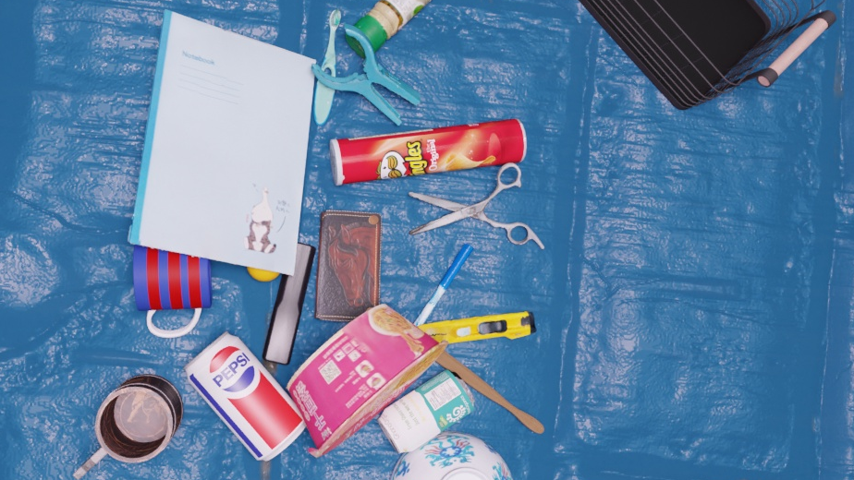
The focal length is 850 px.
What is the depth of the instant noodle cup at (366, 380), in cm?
88.2
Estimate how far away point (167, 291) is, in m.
0.870
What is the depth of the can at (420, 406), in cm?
93.8
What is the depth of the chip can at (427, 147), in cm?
95.1
